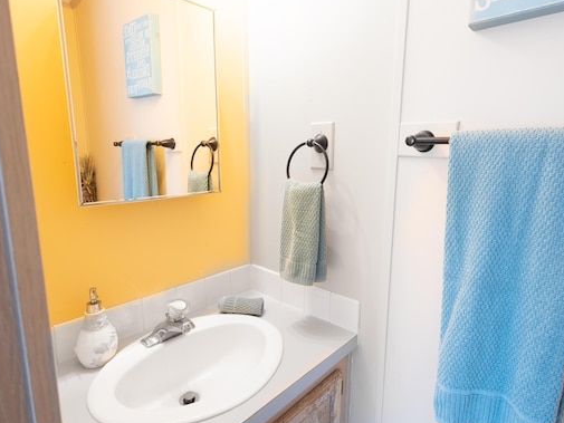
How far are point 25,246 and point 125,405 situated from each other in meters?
0.68

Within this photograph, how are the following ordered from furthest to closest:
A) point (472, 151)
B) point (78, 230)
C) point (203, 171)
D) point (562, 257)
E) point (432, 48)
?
point (203, 171) > point (78, 230) > point (432, 48) > point (472, 151) > point (562, 257)

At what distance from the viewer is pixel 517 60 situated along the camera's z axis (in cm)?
61

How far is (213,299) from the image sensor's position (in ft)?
3.92

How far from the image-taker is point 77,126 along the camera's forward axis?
0.83 m

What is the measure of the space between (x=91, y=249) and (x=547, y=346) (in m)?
1.06

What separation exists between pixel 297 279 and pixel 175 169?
1.70 ft

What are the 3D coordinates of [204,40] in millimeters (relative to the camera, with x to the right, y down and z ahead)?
(-248, -559, 1052)

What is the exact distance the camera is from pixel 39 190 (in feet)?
2.63

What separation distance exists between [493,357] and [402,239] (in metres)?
0.32

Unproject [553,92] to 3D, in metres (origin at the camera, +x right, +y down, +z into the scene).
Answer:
(0.53, -0.23, 0.58)

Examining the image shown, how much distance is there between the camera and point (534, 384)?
55 centimetres

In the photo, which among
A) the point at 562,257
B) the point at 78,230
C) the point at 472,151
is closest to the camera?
the point at 562,257

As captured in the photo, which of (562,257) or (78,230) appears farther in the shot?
(78,230)

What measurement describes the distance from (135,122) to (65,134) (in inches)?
7.1

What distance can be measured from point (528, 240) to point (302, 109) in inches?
28.5

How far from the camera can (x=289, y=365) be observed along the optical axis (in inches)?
33.1

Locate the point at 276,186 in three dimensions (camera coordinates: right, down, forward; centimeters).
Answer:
(-2, -9, 117)

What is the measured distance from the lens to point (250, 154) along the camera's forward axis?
4.11 ft

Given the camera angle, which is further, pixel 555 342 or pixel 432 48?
pixel 432 48

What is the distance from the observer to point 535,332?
55 cm

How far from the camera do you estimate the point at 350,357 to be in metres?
0.99

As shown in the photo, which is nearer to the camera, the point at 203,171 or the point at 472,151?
the point at 472,151
